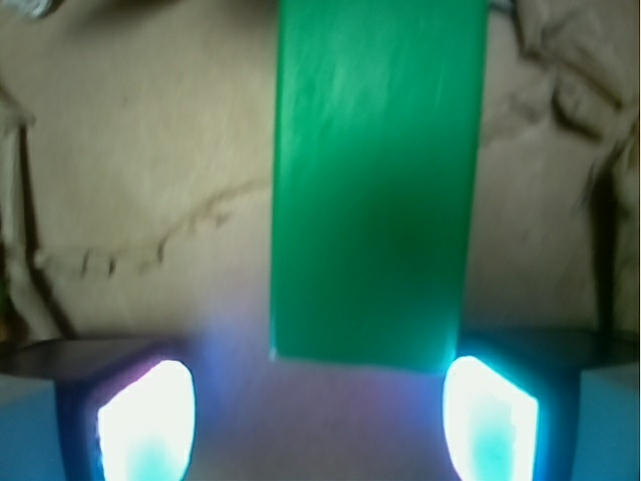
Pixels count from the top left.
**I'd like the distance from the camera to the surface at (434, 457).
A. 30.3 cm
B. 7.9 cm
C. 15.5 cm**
B.

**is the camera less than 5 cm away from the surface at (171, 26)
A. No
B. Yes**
A.

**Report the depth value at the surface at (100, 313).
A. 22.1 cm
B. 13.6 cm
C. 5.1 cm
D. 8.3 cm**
D.

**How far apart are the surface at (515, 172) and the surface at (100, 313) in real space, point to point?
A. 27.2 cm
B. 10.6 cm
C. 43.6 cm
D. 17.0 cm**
B.

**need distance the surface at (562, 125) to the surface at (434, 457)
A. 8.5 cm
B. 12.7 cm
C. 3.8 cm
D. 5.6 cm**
A.

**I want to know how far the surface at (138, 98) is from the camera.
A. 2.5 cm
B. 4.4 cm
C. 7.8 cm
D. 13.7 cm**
C.

